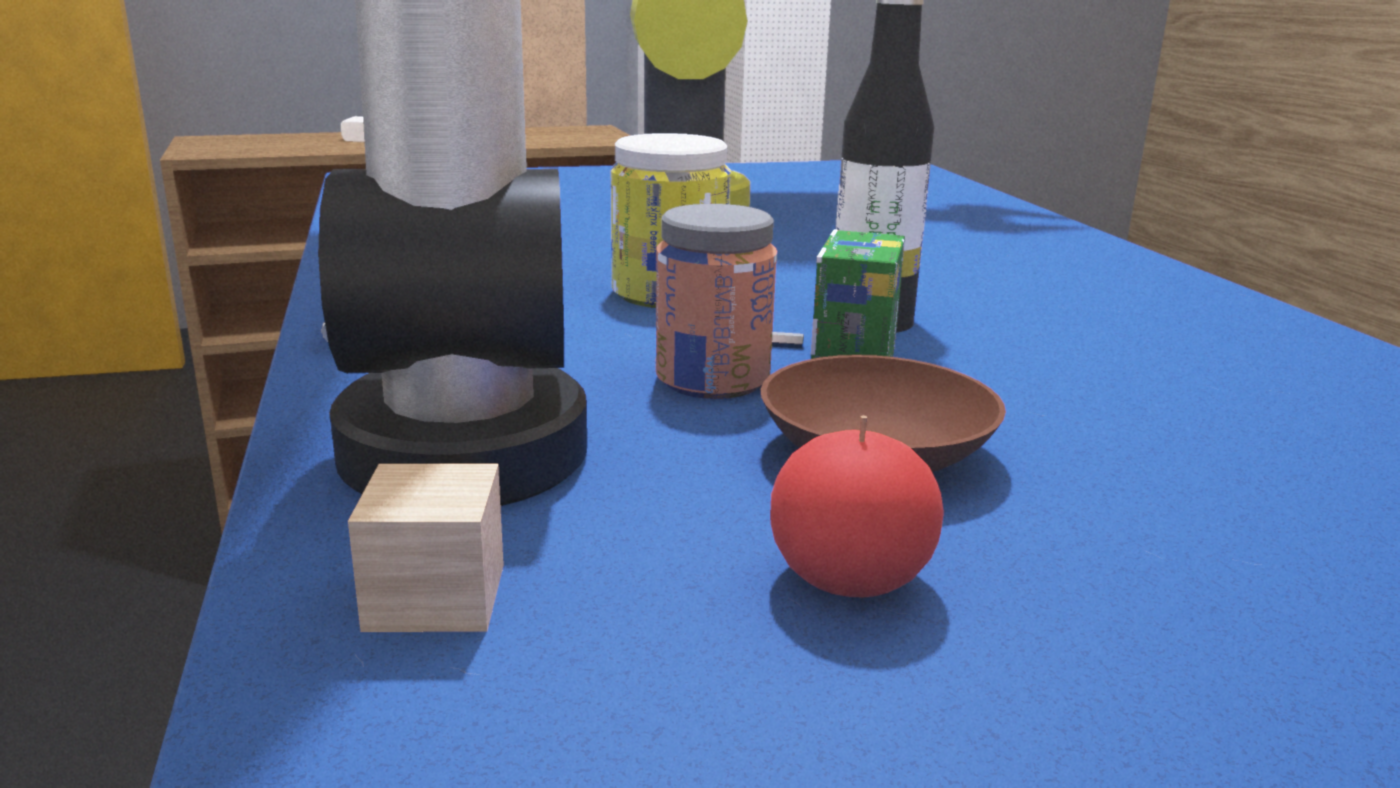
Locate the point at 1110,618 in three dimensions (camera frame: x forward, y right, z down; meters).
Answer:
(0.420, 0.162, 0.089)

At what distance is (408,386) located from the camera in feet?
1.62

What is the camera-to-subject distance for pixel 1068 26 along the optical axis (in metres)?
3.74

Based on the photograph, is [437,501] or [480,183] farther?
[480,183]

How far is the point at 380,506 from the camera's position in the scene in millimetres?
393

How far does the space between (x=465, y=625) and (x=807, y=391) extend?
0.25 m

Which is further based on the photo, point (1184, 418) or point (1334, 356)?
point (1334, 356)

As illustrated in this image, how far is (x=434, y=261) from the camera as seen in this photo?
45.8 centimetres

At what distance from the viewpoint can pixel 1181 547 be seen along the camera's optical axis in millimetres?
473

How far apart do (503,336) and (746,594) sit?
0.516ft

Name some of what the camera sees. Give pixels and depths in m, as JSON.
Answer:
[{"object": "bottle", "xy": [890, 145], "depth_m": 0.689}, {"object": "block", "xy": [427, 548], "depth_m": 0.388}]

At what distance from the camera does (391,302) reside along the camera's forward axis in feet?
1.50

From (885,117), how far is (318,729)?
1.661 feet

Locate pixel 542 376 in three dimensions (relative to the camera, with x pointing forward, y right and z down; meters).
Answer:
(0.552, -0.082, -0.009)

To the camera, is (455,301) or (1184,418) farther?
(1184,418)

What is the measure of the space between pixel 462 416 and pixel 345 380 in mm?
173

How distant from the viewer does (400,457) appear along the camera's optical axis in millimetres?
475

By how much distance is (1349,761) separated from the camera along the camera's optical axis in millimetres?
347
